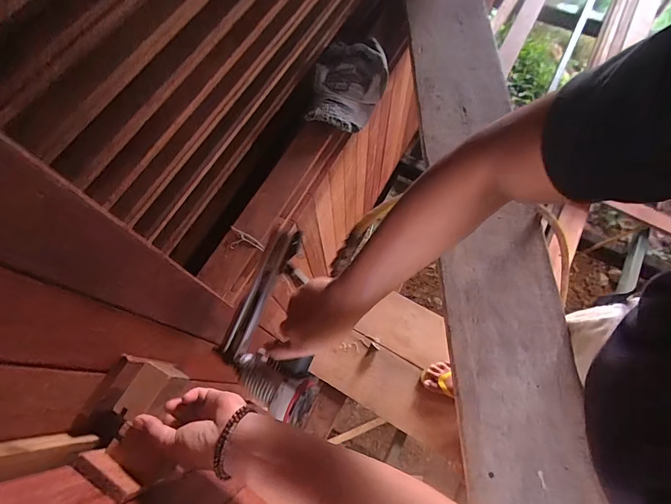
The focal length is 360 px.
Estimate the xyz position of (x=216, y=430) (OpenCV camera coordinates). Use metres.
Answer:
(-0.123, 0.184, 0.372)

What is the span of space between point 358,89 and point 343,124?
10.0 centimetres

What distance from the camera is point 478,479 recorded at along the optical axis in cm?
50.1

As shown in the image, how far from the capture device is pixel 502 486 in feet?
1.625

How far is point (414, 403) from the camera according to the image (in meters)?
1.161

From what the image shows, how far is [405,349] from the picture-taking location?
1203 millimetres

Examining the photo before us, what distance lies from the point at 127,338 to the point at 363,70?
2.226 feet

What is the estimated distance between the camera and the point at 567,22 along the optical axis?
6.976ft

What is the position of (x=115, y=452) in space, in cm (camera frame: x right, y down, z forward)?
(-23.9, 21.8, 39.3)

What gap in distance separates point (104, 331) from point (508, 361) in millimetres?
543

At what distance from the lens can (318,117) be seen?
74.4 cm

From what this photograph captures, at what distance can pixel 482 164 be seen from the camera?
0.328m

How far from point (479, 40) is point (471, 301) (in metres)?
0.599

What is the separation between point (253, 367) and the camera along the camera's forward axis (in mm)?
504

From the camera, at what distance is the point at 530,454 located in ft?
1.662

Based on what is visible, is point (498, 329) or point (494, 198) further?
point (498, 329)

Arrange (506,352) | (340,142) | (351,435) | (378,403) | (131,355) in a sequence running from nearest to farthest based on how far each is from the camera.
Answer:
(131,355)
(506,352)
(340,142)
(378,403)
(351,435)

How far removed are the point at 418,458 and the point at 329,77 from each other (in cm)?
180.8

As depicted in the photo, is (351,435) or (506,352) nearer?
(506,352)

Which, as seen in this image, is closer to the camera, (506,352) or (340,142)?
(506,352)

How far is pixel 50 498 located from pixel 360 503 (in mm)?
260

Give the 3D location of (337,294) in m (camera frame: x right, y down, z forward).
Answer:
(0.003, 0.050, 0.425)

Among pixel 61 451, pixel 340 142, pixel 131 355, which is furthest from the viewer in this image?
pixel 340 142
